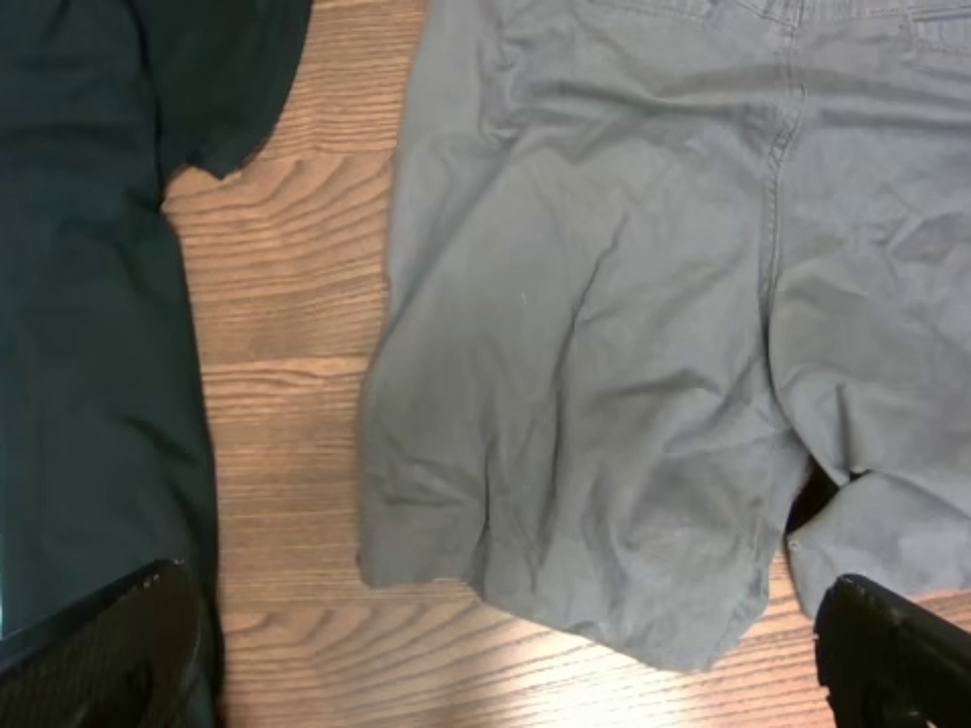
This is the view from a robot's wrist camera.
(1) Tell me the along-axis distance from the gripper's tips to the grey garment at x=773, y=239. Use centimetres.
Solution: Roughly 31.9 cm.
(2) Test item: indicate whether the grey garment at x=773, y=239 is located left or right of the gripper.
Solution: My answer: right.
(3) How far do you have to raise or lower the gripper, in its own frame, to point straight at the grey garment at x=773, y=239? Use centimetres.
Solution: You'd move 3.4 cm down.
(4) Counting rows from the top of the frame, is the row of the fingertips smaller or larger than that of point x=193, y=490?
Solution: The row number is larger for the fingertips.
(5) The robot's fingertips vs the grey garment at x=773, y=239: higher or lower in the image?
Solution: The robot's fingertips are lower in the image.
